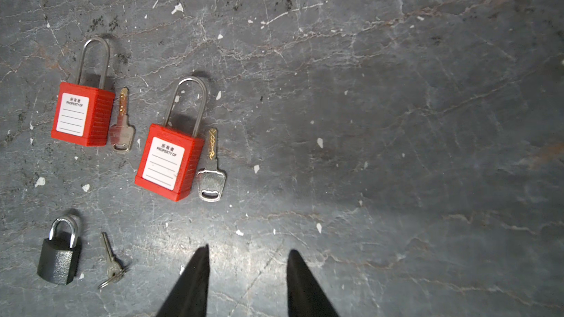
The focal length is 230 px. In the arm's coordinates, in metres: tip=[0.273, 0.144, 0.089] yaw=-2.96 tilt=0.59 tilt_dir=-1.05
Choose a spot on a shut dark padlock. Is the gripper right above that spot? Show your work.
Shut dark padlock: at (58, 260)
Where the gripper would land: (268, 208)
Error right in the picture: about -0.176 m
Error up in the picture: about -0.046 m
Picture right, in the arm's axes = (cos(yaw), sin(yaw)) = (cos(-2.96), sin(-2.96)) = (-0.984, -0.181)
Picture up, in the arm's axes = (-sin(yaw), cos(yaw)) = (0.181, -0.984)
Move = error right * picture right + error up * picture up = -0.176 * (-0.984, -0.181) + (-0.046) * (0.181, -0.984) = (0.165, 0.077) m
New position = tip + move = (0.273, 0.144) + (0.165, 0.077) = (0.438, 0.221) m
Length of the move = sqrt(0.165^2 + 0.077^2) = 0.182 m
Lined up (within 0.02 m)? 0.182 >= 0.02, so no
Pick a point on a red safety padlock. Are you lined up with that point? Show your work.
Red safety padlock: at (83, 114)
Where the gripper would land: (268, 208)
Error right in the picture: about -0.147 m
Error up in the picture: about 0.069 m
Picture right, in the arm's axes = (cos(yaw), sin(yaw)) = (cos(-2.96), sin(-2.96)) = (-0.984, -0.181)
Picture up, in the arm's axes = (-sin(yaw), cos(yaw)) = (0.181, -0.984)
Move = error right * picture right + error up * picture up = -0.147 * (-0.984, -0.181) + 0.069 * (0.181, -0.984) = (0.157, -0.041) m
New position = tip + move = (0.273, 0.144) + (0.157, -0.041) = (0.430, 0.103) m
Length of the move = sqrt(0.157^2 + (-0.041)^2) = 0.162 m
Lined up (within 0.02 m)? 0.162 >= 0.02, so no
